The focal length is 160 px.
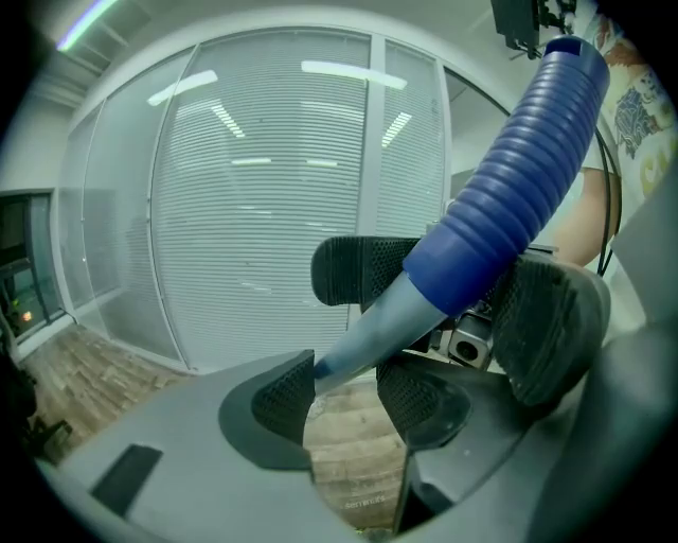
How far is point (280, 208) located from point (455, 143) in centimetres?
334.0

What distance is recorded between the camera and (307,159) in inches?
26.56

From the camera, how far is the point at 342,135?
26.05 inches

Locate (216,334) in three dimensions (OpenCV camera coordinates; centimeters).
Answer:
(-81.8, 40.9, 83.2)

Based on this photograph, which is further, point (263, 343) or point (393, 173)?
point (263, 343)

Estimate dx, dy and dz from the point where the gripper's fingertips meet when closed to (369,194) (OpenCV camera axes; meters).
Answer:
(0.121, -0.442, 0.649)

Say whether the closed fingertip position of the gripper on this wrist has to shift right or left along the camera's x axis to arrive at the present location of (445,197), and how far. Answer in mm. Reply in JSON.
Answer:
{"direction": "right", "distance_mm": 608}

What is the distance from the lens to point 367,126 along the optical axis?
0.656 m

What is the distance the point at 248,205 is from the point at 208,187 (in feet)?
0.859

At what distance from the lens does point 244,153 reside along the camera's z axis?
61.2 cm

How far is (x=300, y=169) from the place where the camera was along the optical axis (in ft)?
2.235

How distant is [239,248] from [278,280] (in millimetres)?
259

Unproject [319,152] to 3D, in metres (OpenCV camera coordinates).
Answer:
(-0.119, -0.583, 0.672)

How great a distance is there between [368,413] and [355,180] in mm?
1386

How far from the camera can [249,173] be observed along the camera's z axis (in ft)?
2.118

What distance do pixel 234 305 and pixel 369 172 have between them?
103.1 centimetres

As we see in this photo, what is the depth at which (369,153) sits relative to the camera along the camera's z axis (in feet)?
2.294

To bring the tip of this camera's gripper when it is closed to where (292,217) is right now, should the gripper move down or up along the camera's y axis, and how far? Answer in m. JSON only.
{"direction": "up", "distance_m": 0.314}

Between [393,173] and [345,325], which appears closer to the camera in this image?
[393,173]

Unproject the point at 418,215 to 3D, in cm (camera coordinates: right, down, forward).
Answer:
(42.9, -31.6, 83.5)

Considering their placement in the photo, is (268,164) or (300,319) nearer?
(268,164)

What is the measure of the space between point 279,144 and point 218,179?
13.90 inches

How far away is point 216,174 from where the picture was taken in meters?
0.612

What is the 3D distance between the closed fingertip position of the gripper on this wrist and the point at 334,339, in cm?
93.4

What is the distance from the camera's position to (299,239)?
77.0cm
